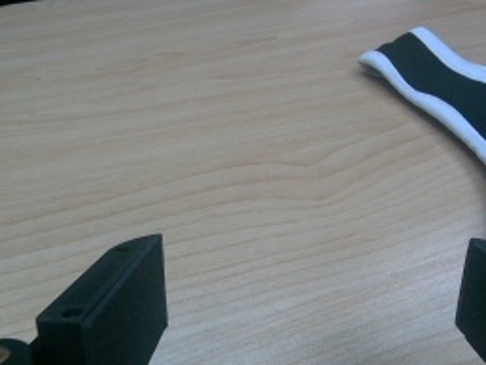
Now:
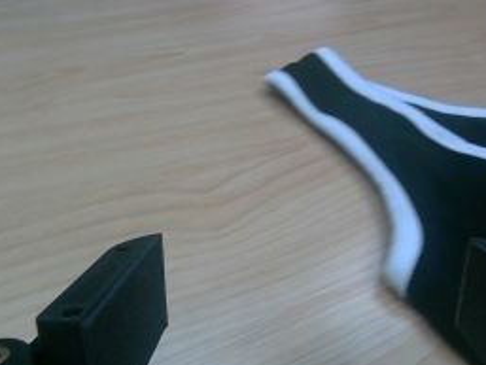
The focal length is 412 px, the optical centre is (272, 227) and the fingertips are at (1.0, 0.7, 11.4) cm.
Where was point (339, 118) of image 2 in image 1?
[438, 97]
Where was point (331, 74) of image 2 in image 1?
[430, 53]
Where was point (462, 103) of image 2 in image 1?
out of view
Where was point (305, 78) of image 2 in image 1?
[400, 59]
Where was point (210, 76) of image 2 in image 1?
[304, 58]
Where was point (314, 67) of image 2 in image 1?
[411, 47]
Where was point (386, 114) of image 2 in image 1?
out of view
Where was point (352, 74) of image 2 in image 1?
[451, 54]
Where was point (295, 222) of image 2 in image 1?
[398, 194]
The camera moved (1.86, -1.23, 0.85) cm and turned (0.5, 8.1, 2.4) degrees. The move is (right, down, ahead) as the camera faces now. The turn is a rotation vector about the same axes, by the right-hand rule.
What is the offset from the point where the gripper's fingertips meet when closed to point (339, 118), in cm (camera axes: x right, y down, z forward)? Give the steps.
Match in image 1: (438, 97)
Lens distortion: small
Without the rotation = (438, 97) rotated by (-0.5, -8.1, -2.4) degrees = (368, 101)
Disparity in x = 368 - 339 = 29 px
Pixels from centre = 368 - 272 = 96 px
Depth = (focal length × move right - pixels from centre × move ahead) / disparity = (412 × 1.86 - 96 × 0.85) / 29 = (766.32 - 81.6) / 29 = 684.72 / 29 = 23.6 cm
Right of the camera = (x - centre x) × depth / focal length = (339 - 272) × 23.6 / 412 = 3.8 cm
Down from the camera = (y - centre y) × depth / focal length = (118 - 227) × 23.6 / 412 = -6.2 cm
Offset = (right, down, depth) - fingertips = (3.8, -6.2, 23.6) - (1.0, 0.7, 11.4) = (2.8, -6.9, 12.2) cm
Is that point where the fingertips would close? no
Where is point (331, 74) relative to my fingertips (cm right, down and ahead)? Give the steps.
Match in image 1: (430, 53)
Lens distortion: small
Without the rotation = (430, 53) rotated by (-0.5, -8.1, -2.4) degrees = (359, 59)
Disparity in x = 359 - 331 = 28 px
Pixels from centre = 359 - 272 = 87 px
Depth = (focal length × move right - pixels from centre × move ahead) / disparity = (412 × 1.86 - 87 × 0.85) / 28 = (766.32 - 73.95) / 28 = 692.37 / 28 = 24.7 cm
Right of the camera = (x - centre x) × depth / focal length = (331 - 272) × 24.7 / 412 = 3.5 cm
Down from the camera = (y - centre y) × depth / focal length = (74 - 227) × 24.7 / 412 = -9.2 cm
Offset = (right, down, depth) - fingertips = (3.5, -9.2, 24.7) - (1.0, 0.7, 11.4) = (2.5, -9.9, 13.3) cm
Is that point where the fingertips would close? no
